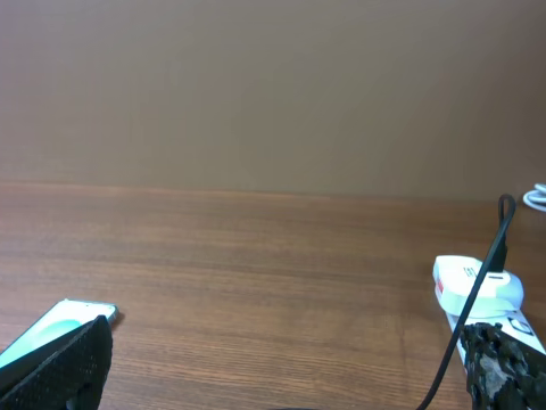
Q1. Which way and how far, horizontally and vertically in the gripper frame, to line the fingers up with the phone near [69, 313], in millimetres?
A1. left 218, down 177

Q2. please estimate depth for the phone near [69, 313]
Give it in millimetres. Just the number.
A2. 360

